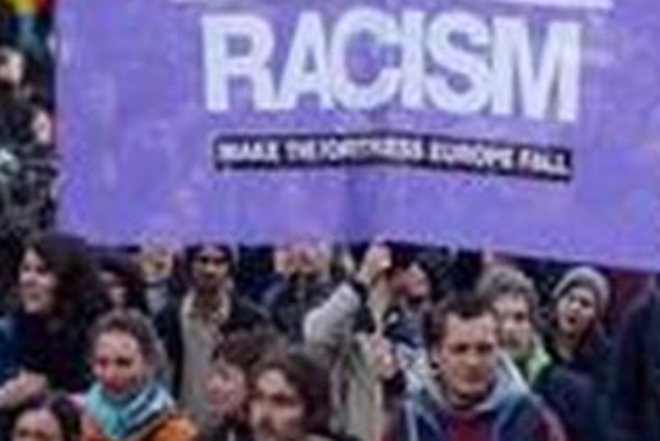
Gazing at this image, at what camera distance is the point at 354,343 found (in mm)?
15785

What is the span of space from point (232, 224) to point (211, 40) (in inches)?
17.8

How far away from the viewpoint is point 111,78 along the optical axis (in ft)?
47.0

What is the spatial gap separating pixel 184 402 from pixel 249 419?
292 cm

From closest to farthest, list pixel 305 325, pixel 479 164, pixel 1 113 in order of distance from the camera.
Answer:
pixel 479 164 → pixel 305 325 → pixel 1 113

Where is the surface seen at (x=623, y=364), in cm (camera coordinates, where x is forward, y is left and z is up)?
(1694, -83, -41)

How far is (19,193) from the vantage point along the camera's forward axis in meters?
22.0

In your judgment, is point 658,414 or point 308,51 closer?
point 308,51

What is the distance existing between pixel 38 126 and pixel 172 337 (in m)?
10.9

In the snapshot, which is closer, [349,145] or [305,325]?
[349,145]

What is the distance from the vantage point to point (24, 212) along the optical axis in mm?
20849

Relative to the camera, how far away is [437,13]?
45.6 feet

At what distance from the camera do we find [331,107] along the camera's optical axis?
13.9 metres

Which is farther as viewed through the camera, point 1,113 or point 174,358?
point 1,113

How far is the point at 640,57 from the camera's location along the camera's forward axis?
45.1 feet

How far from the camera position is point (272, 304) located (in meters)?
18.1

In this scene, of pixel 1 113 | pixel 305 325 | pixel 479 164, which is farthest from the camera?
pixel 1 113

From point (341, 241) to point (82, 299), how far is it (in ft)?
6.74

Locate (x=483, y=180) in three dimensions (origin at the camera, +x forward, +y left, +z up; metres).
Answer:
(13.76, -0.35, 0.09)

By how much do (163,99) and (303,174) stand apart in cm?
45

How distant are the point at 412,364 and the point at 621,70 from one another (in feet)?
6.88

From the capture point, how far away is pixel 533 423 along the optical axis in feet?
44.8

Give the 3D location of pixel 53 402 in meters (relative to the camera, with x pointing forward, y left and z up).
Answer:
(12.84, 0.59, -0.39)
